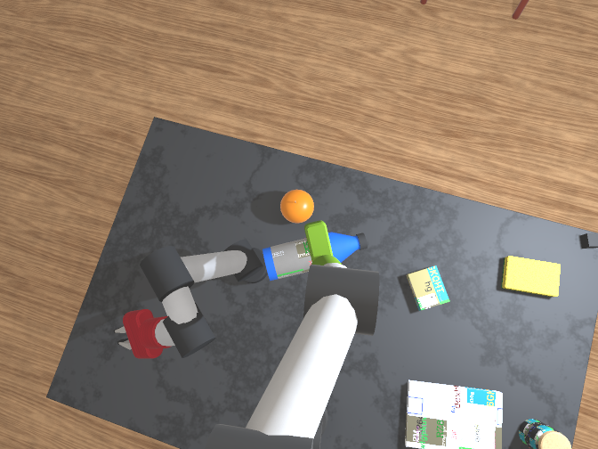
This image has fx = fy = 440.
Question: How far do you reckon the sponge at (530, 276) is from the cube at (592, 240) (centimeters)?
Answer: 15.9 cm

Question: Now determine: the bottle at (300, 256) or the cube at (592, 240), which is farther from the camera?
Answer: The cube

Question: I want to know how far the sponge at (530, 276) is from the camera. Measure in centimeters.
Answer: 99.7 cm

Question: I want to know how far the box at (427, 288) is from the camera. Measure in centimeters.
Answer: 101.3 cm

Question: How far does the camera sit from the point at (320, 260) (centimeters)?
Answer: 65.3 cm

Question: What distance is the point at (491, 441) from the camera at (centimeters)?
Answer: 94.5 cm

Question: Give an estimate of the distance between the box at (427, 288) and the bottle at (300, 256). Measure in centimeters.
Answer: 38.0 cm

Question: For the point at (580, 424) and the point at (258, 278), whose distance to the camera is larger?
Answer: The point at (580, 424)

